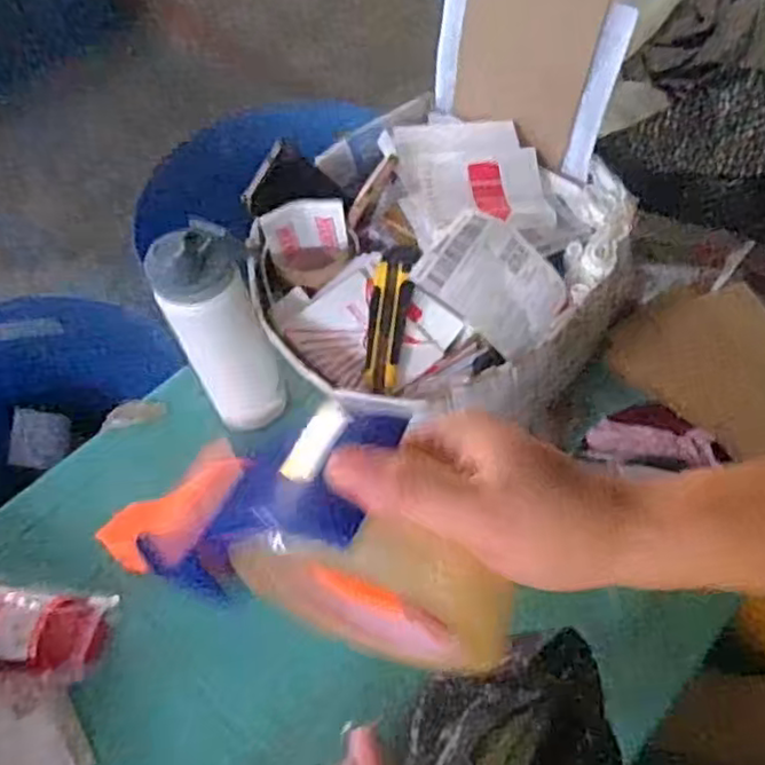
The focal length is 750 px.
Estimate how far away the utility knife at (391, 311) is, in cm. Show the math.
Edges: (397, 245), (374, 394)
Actual size across the line of sight ≈ 14.6 cm
Size in the image = √((397 − 374)² + (394 − 245)²) = 151 px
Depth = focal length × actual size / size in the image = 750 × 14.6 / 151 = 72.5 cm
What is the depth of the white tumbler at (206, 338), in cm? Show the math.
Edges: (180, 228), (252, 430)
Actual size across the line of sight ≈ 20.2 cm
Size in the image = √((252 − 180)² + (430 − 228)²) = 214 px
Depth = focal length × actual size / size in the image = 750 × 20.2 / 214 = 70.8 cm
